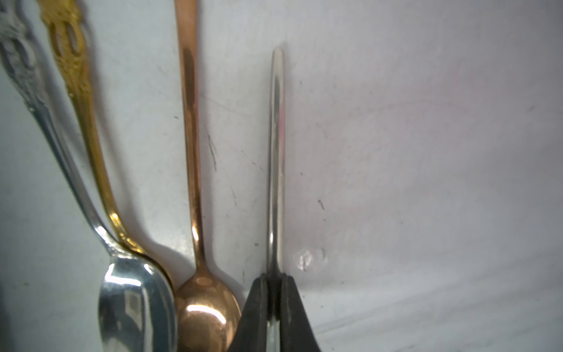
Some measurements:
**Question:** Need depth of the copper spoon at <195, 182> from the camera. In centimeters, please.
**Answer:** Relative to the camera, the copper spoon at <195, 182> sits at a depth of 8.4cm.

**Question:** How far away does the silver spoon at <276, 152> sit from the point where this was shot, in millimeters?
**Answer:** The distance from the camera to the silver spoon at <276, 152> is 83mm.

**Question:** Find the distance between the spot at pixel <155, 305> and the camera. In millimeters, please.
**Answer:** The spot at pixel <155, 305> is at a depth of 85mm.

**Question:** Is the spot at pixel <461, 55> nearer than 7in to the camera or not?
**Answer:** Yes

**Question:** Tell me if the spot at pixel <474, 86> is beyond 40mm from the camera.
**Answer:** Yes

